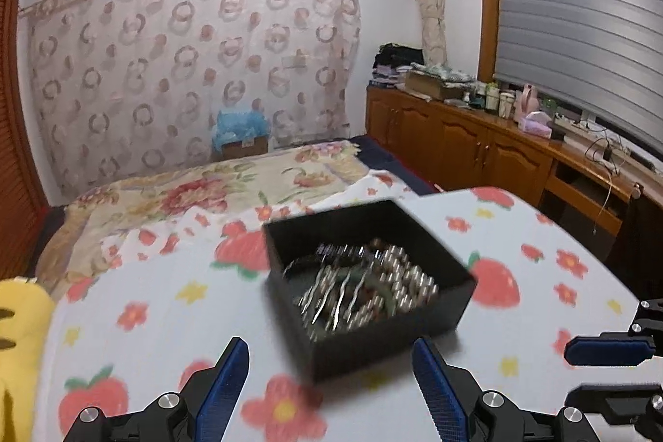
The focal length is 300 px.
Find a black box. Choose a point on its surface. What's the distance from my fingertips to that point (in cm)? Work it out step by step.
Where the fingertips would meet: at (330, 342), depth ≈ 13.1 cm
Black box: at (380, 338), depth ≈ 18.6 cm
Forward = object depth - fingertip depth = 18.6 - 13.1 = 5.5 cm
Right of the fingertips ≈ 3.2 cm
Down from the fingertips ≈ 1.2 cm
Total distance = sqrt(forward^2 + right^2 + down^2) = sqrt(5.5^2 + 3.2^2 + 1.2^2) = 6.5 cm
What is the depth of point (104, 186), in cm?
100.4
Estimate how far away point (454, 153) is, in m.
1.485
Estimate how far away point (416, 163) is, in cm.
182.6
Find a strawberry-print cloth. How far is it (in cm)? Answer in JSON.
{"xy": [149, 324], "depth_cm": 22.9}
